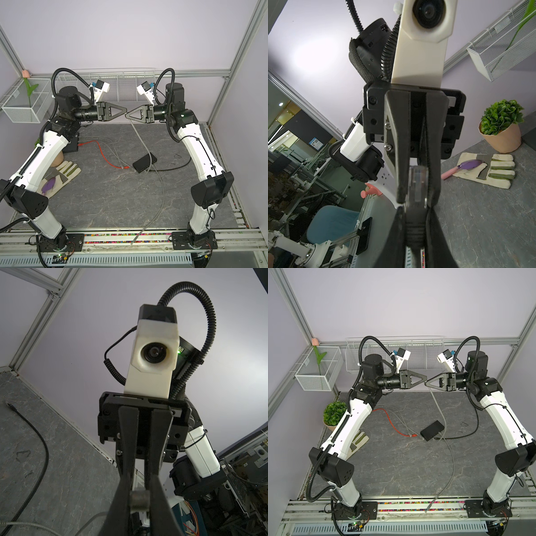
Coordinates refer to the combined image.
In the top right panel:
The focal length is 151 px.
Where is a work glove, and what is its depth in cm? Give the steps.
Location: (491, 170)
Edges: (482, 183), (489, 154)
Size in pixels = sqrt((489 - 482)^2 + (183 - 154)^2) = 30 px
Physical size ≈ 12.3 cm
Depth = focal length * physical size / size in pixels = 151 * 12.3 / 30 = 61.9 cm
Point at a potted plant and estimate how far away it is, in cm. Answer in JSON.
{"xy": [500, 120], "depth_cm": 53.1}
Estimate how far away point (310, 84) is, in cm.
70.4
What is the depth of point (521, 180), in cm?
50.9
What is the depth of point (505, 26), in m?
0.54
